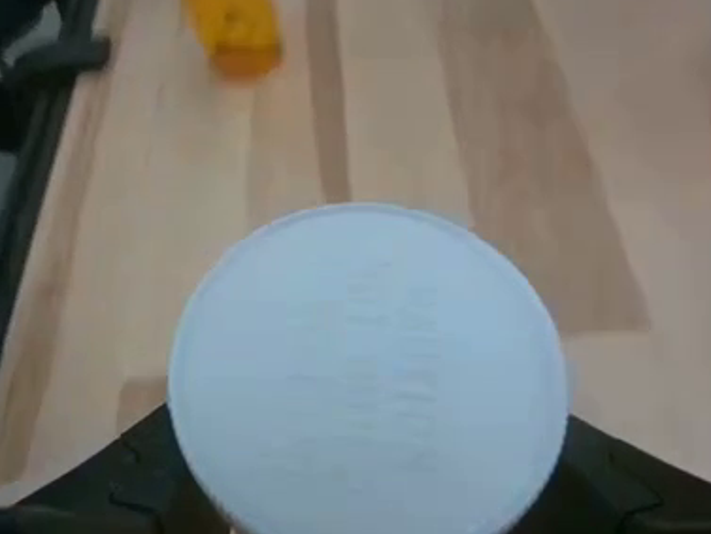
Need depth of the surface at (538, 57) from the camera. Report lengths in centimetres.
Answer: The surface at (538, 57) sits about 27.5 centimetres away.
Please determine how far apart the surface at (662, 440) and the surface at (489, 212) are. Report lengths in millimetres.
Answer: 94 millimetres or so.
